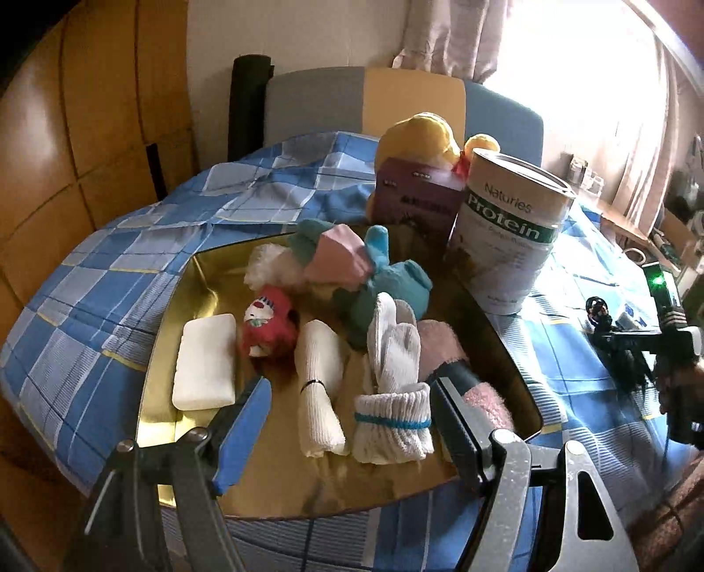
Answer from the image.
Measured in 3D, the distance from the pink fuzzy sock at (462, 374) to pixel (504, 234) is 0.145 metres.
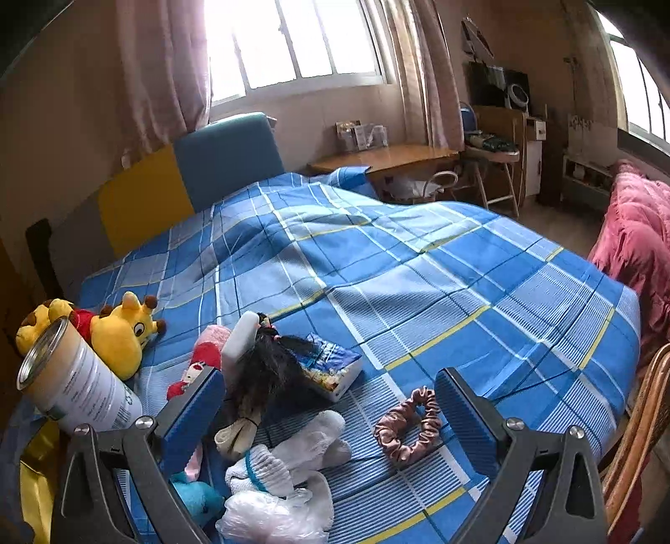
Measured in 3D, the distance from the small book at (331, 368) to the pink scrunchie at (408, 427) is 0.095 metres.
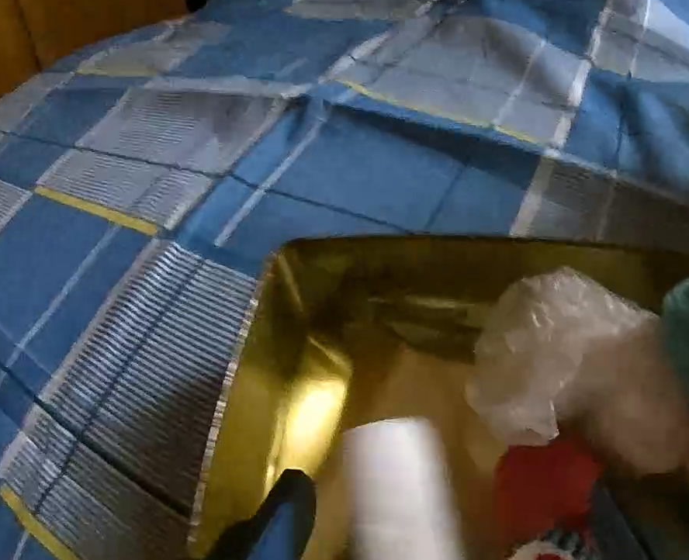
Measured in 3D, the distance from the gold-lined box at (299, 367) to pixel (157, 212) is 0.141 metres.
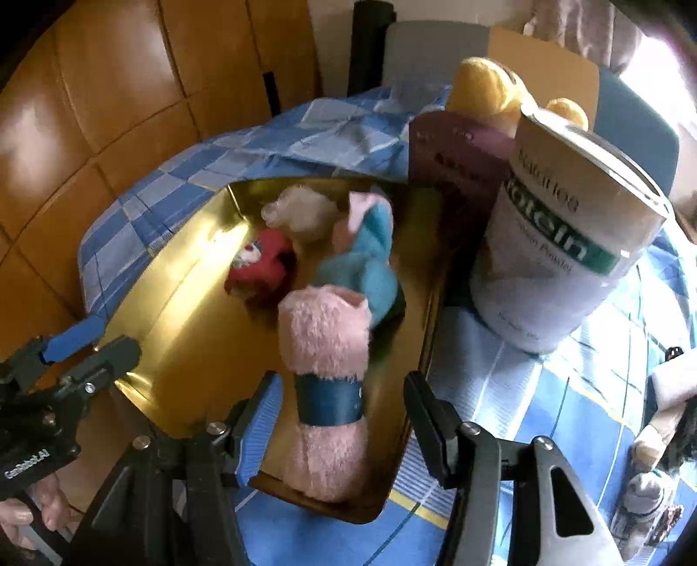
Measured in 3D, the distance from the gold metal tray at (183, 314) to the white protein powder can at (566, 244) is 0.331 metres.
